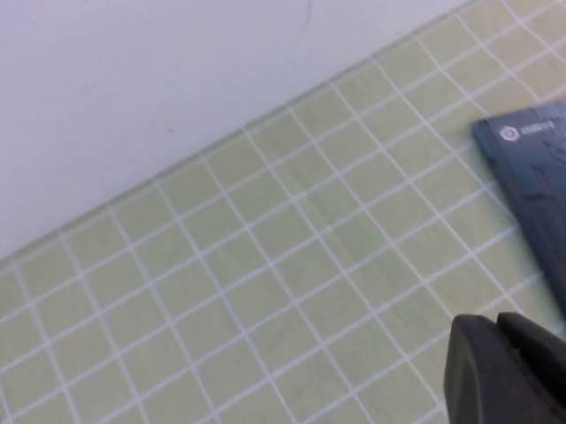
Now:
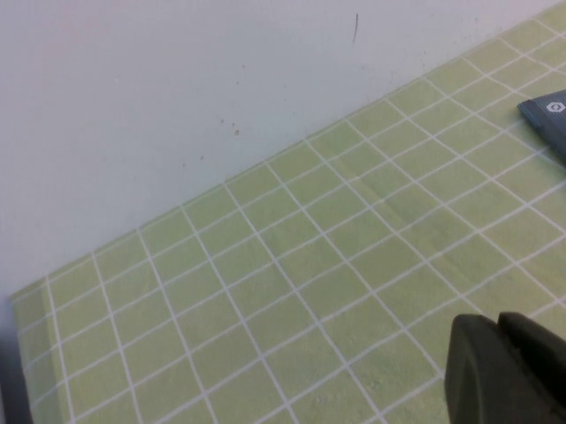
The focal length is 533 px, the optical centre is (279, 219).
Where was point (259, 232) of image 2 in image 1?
[202, 254]
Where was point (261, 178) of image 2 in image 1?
[197, 180]
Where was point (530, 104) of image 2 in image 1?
[484, 125]
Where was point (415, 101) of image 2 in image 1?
[366, 93]
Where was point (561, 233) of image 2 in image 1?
[500, 292]
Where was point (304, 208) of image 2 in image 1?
[249, 228]
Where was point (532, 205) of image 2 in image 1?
[476, 255]
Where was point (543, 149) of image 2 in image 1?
[491, 184]
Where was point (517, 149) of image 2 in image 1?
[466, 178]
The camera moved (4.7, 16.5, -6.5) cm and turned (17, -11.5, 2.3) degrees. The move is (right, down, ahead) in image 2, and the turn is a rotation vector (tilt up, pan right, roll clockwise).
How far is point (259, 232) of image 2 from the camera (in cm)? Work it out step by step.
In image 1: (202, 254)
Lens distortion: small
Corrected for the turn = (202, 254) rotated by (-17, 11.5, -2.3) degrees = (314, 422)
Disparity in y = 422 - 232 = 190 px
Pixels from centre = 422 - 219 = 203 px
Depth = (focal length * move down - pixels from centre * move ahead) / disparity = (533 * 16.5 - 203 * (-6.5)) / 190 = (8794.5 - (-1319.5)) / 190 = 10114 / 190 = 53.2 cm
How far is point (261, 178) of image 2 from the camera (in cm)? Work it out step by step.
In image 1: (197, 180)
Lens distortion: small
Corrected for the turn = (197, 180) rotated by (-17, 11.5, -2.3) degrees = (306, 342)
Disparity in y = 342 - 178 = 164 px
Pixels from centre = 342 - 219 = 123 px
Depth = (focal length * move down - pixels from centre * move ahead) / disparity = (533 * 16.5 - 123 * (-6.5)) / 164 = (8794.5 - (-799.5)) / 164 = 9594 / 164 = 58.5 cm
